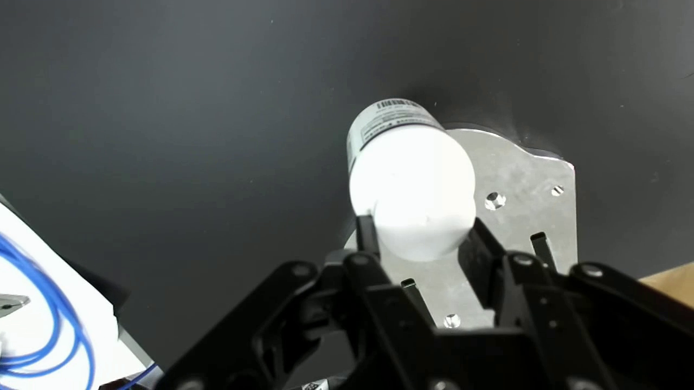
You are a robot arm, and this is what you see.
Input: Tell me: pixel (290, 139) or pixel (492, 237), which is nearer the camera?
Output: Pixel (492, 237).
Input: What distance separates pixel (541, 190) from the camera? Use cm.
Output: 30.3 centimeters.
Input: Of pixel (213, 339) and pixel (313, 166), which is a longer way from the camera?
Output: Pixel (313, 166).
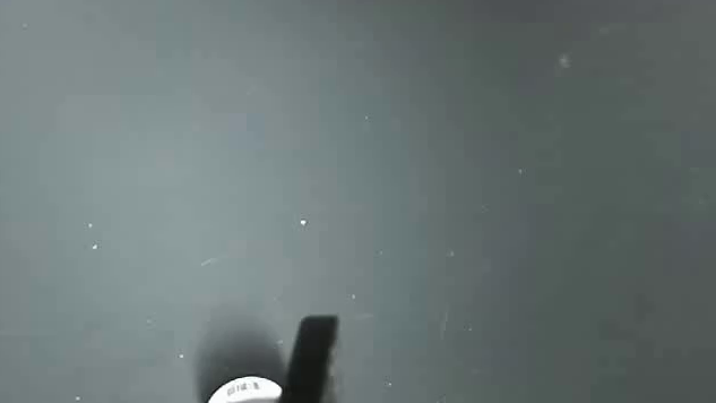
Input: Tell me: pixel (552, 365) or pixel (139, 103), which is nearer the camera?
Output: Pixel (139, 103).
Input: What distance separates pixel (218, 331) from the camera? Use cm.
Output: 51.6 centimeters.
